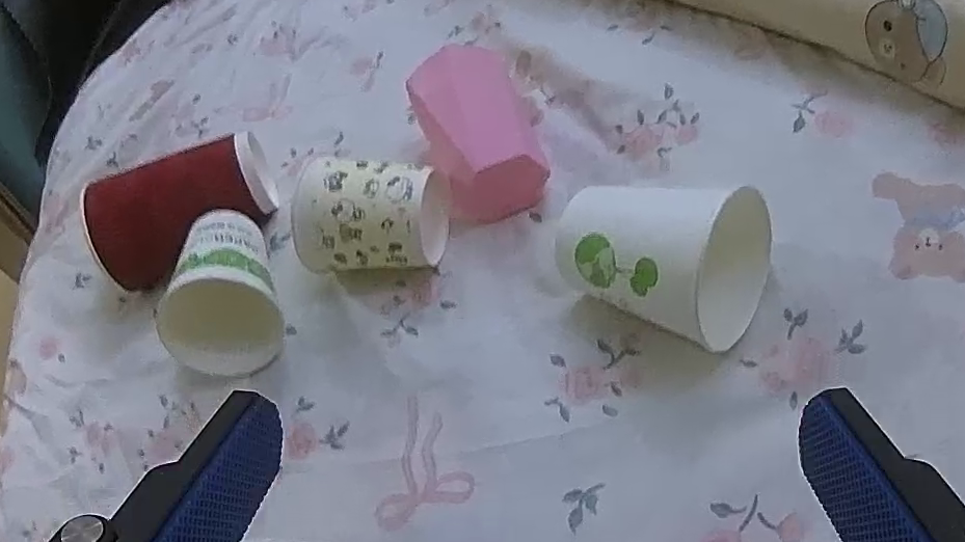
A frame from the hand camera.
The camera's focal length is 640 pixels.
Find the true width of the white green-dot cup seen at 677,258.
Around 2.3in

Width of the pink cup seen at 470,112 please.
Around 2.4in

what length is the white green-dot cup seen at 677,258
Around 3.8in

Please report the distance between the lens and the pink cup seen at 470,112.
Around 13.8in

